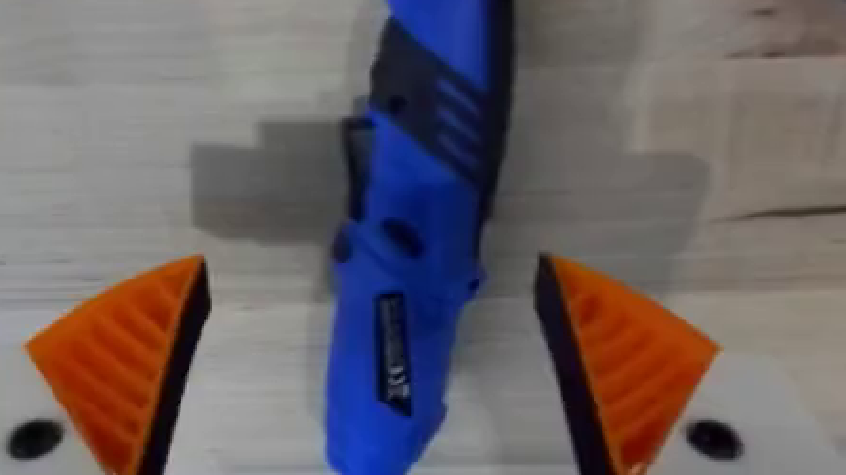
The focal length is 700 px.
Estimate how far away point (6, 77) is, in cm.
24.8
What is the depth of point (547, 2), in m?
0.237
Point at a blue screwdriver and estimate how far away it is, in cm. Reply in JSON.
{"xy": [426, 136], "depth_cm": 21.7}
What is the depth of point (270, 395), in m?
0.305
